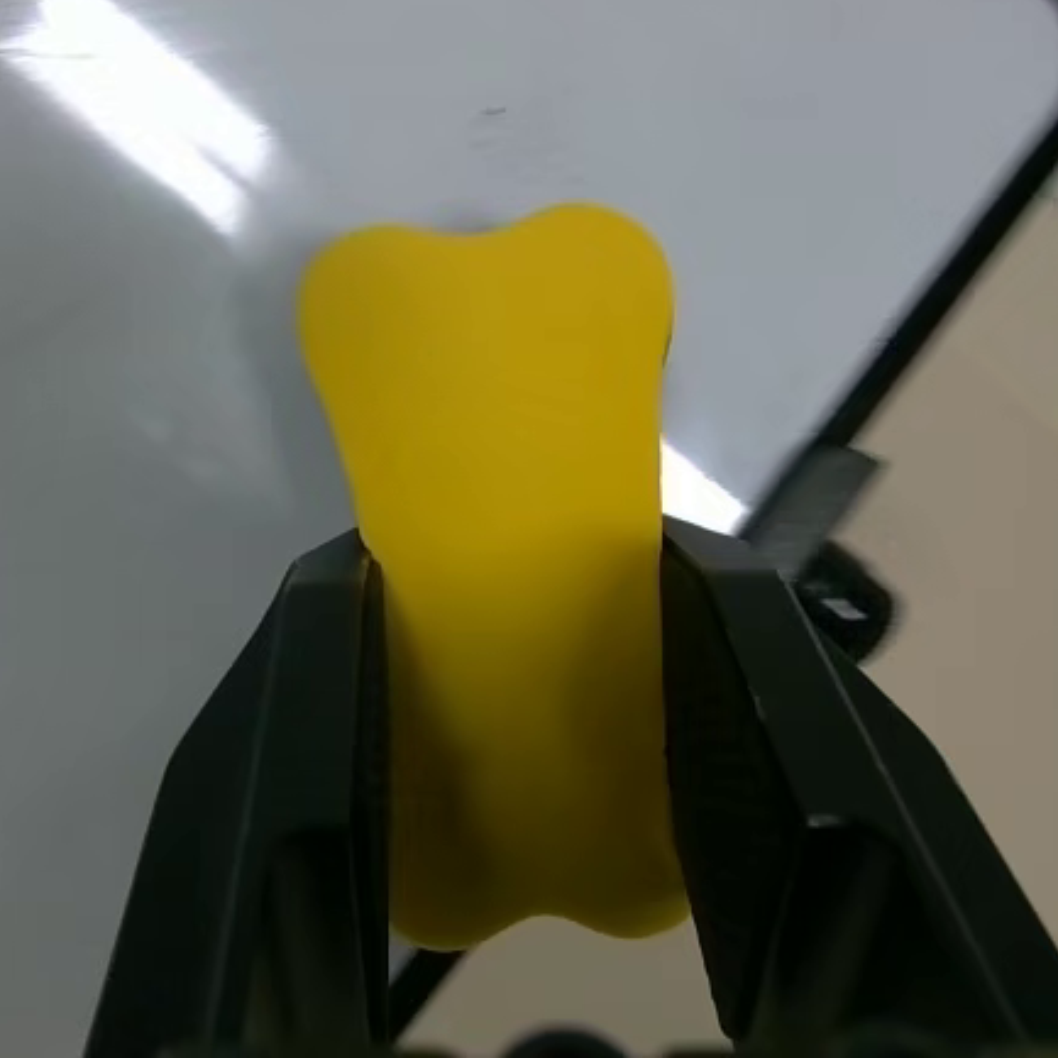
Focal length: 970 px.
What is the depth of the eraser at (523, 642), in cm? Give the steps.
Actual size ~ 6.3 cm
Edge pixels: (476, 232), (555, 914)
Size in the image = sqrt((555 - 476)**2 + (914 - 232)**2) = 687 px
Depth = focal length * actual size / size in the image = 970 * 6.3 / 687 = 8.9 cm
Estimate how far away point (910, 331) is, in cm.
12.5
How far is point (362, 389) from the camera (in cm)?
8.9
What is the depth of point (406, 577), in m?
0.087
